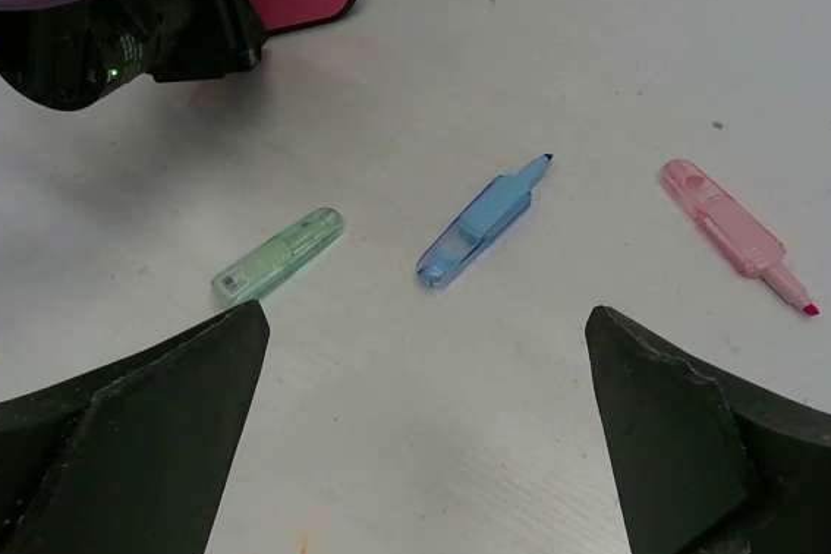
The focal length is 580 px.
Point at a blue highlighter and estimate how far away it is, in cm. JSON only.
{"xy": [504, 197], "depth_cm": 34.0}
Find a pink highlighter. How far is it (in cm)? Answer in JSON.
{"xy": [756, 254], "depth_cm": 30.5}
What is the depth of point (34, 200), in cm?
39.7
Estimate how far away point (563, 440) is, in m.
0.274
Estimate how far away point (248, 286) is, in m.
0.326
